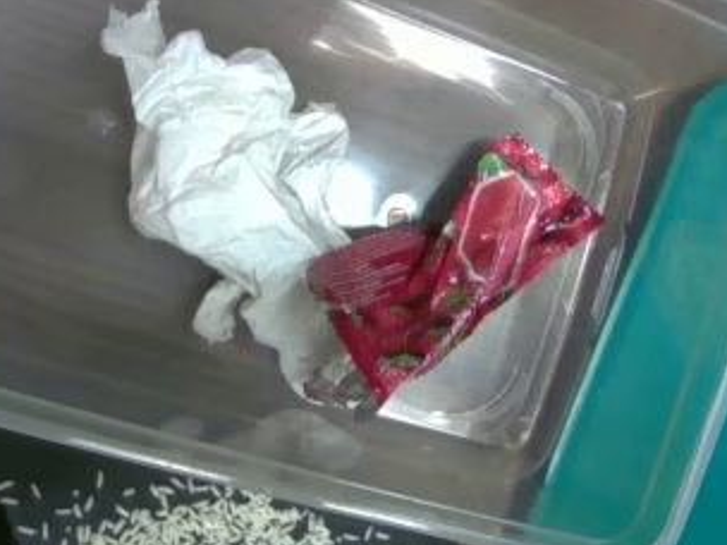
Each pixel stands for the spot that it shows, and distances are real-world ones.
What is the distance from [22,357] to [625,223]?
0.824 ft

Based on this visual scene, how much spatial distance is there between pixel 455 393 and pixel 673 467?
0.11 meters

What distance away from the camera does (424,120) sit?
320mm

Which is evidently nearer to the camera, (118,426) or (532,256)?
(118,426)

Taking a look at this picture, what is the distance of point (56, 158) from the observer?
300 mm

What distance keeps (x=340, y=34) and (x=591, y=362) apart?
0.17 meters

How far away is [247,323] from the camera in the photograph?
1.019ft

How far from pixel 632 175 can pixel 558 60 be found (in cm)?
5.9

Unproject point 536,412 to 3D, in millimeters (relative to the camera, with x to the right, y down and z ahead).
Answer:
(76, 61, 337)

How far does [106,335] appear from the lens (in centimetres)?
30.6

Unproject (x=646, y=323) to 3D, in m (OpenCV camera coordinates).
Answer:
(0.118, 0.021, 0.317)

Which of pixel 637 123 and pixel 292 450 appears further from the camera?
pixel 637 123

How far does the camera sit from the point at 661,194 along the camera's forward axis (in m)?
0.33

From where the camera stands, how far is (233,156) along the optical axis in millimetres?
264

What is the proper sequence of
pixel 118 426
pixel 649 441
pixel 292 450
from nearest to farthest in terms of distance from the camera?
pixel 118 426, pixel 649 441, pixel 292 450

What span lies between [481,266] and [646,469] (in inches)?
3.76

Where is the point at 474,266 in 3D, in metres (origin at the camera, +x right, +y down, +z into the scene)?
(0.043, -0.002, 0.297)

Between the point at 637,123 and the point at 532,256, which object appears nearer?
the point at 532,256

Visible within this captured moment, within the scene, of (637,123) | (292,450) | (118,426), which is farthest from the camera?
(637,123)

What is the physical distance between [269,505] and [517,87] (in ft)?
0.66

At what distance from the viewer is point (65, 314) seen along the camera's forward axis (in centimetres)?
30.3

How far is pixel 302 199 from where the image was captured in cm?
28.1

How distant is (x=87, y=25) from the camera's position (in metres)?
0.30
